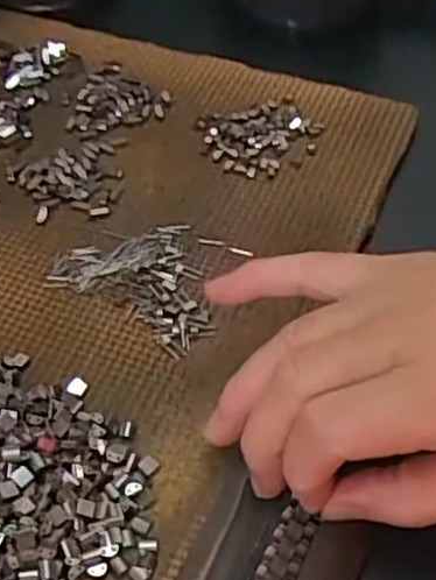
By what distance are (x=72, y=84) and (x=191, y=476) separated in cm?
24.7

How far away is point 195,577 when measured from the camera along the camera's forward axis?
0.838ft

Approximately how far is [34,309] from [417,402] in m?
0.177

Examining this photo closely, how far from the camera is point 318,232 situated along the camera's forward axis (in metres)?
0.368

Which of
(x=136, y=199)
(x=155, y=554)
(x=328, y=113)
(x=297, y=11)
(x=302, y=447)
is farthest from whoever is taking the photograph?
(x=297, y=11)

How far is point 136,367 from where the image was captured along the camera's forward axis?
1.031 ft

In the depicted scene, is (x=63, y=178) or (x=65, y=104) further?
(x=65, y=104)

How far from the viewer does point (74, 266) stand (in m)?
0.348

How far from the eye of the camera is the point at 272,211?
0.377 meters

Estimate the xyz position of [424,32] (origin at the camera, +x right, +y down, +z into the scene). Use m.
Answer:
(0.121, -0.150, 0.491)

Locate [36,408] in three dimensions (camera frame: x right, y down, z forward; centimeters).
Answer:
(-6.9, 4.5, 28.9)

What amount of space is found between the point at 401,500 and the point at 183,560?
0.249ft

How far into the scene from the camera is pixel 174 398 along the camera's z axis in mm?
305

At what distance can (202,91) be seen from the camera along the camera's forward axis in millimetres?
435

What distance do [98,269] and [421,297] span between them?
0.512 ft

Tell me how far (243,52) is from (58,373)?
286 millimetres

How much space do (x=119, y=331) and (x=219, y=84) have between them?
0.176m

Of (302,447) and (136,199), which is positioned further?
(136,199)

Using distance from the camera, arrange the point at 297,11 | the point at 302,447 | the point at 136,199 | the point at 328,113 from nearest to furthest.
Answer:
the point at 302,447, the point at 136,199, the point at 328,113, the point at 297,11

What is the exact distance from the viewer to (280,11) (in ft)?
1.582

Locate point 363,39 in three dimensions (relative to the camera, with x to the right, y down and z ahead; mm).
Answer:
(86, -149, 495)

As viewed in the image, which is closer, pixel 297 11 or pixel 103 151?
pixel 103 151

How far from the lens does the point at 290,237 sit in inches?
14.43
